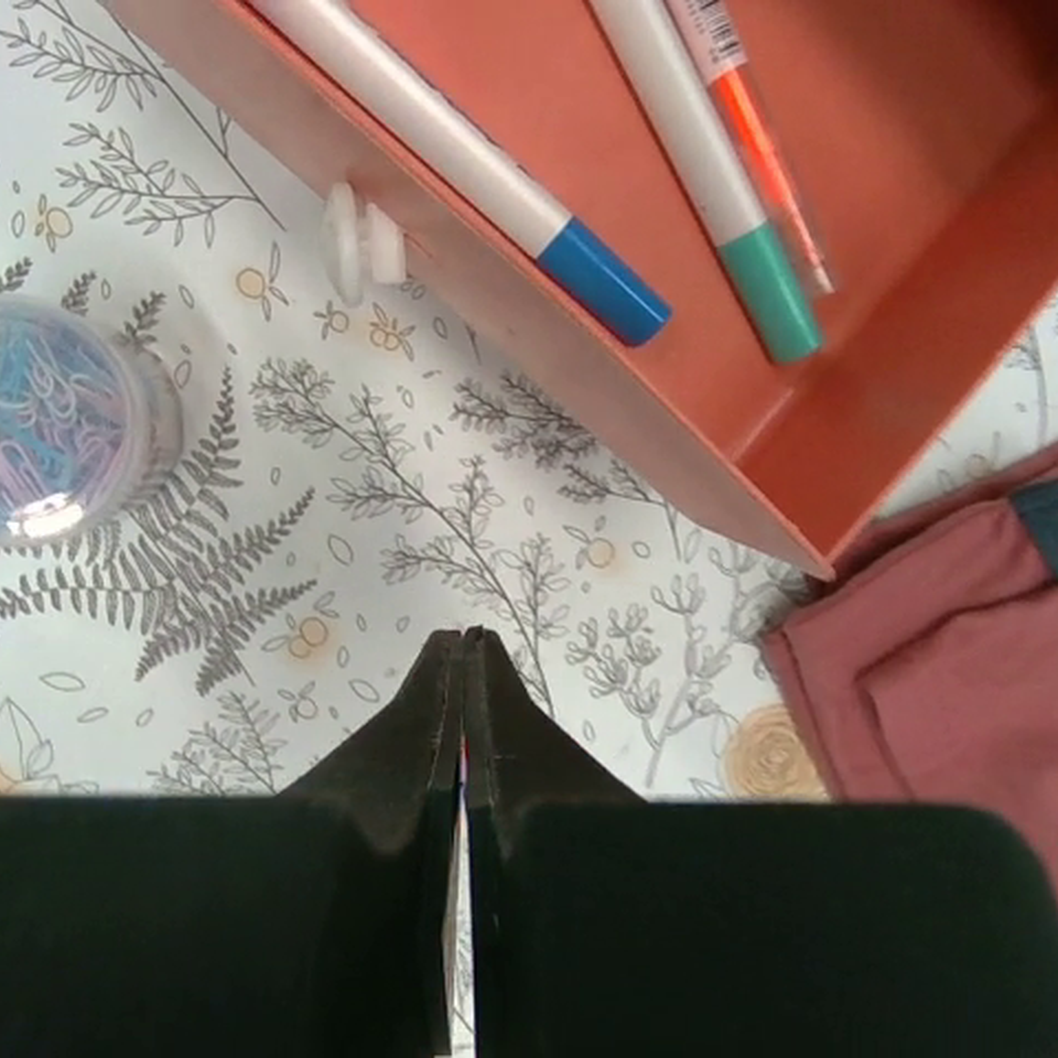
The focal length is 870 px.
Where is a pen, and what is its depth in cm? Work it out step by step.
Pixel: (642, 34)
Edges: (684, 185), (737, 158)
Size in pixels = √((737 - 684)² + (185 - 158)²) = 59 px
True size ≈ 1.2 cm
Distance = focal length · true size / size in pixels = 870 · 1.2 / 59 = 17.7 cm
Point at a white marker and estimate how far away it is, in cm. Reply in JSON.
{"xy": [325, 31], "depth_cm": 17.1}
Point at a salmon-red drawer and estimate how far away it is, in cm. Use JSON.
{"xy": [966, 137], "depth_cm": 19.6}
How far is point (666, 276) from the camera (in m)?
0.194
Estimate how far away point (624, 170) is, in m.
0.190
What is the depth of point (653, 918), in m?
0.031
